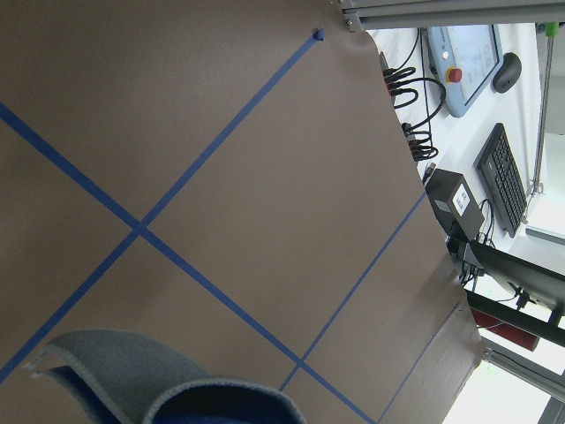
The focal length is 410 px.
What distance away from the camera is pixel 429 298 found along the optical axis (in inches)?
37.27

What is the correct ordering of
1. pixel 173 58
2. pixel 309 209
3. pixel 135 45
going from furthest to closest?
pixel 309 209
pixel 173 58
pixel 135 45

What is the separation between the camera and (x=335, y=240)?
66.5cm

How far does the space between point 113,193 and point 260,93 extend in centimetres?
20.6

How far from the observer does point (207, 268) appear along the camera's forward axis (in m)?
0.516

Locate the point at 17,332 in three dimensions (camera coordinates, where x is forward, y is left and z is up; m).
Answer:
(0.391, 0.254, -0.113)

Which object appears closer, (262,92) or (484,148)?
(262,92)

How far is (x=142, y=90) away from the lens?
40.3 cm

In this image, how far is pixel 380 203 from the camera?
716mm

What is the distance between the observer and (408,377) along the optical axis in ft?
3.276

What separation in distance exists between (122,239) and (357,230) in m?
0.396

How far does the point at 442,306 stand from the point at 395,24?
0.734 m

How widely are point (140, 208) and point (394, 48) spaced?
55.0cm

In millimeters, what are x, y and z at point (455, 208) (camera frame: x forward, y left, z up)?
(976, -409, 15)

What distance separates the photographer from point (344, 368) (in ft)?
2.609

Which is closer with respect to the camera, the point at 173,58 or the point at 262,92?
the point at 173,58

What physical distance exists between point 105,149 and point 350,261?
0.447 m

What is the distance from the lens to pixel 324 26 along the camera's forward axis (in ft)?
1.715

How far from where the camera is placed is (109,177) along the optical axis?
40.6 cm

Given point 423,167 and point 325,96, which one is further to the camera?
point 423,167

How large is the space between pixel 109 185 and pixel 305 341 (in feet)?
1.394

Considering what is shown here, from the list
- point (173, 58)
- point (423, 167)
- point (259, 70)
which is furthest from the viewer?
point (423, 167)

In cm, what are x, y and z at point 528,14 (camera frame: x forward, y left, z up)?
(38.1, -22.9, 18.7)
